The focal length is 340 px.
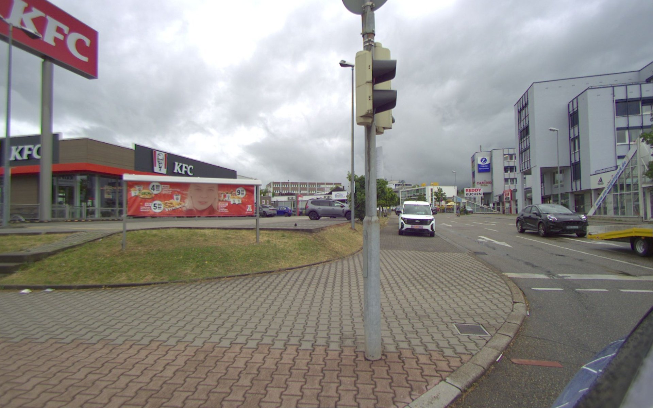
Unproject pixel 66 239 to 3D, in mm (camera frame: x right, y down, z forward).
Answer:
(-6286, 925, 8303)

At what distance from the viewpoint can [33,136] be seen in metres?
23.1

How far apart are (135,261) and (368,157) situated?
580 cm

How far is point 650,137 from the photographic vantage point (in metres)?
19.6

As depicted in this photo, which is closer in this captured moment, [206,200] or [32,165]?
[206,200]

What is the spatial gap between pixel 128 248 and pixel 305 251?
4192 millimetres

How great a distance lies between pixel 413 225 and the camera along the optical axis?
53.7ft

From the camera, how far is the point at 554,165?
4529 centimetres

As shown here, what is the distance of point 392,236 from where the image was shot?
16.1 meters

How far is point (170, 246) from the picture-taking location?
810 centimetres

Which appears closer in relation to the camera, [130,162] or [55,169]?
[55,169]

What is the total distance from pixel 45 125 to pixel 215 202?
16.8 meters

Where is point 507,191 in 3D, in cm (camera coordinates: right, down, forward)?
(4155, -185, 7574)

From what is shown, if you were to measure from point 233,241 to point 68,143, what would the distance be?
20.2 meters

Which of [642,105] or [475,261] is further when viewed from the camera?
[642,105]

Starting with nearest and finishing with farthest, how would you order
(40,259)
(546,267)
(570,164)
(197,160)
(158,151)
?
(40,259) < (546,267) < (158,151) < (197,160) < (570,164)

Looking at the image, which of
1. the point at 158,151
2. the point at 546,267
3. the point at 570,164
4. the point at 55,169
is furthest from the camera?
the point at 570,164

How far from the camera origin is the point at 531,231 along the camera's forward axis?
17.9 meters

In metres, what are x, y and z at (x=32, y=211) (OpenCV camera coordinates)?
(-19.72, 0.76, 22.96)

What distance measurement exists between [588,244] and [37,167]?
29572 mm

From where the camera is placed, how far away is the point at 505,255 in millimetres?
9905

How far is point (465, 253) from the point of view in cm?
1006

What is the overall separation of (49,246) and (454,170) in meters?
72.6
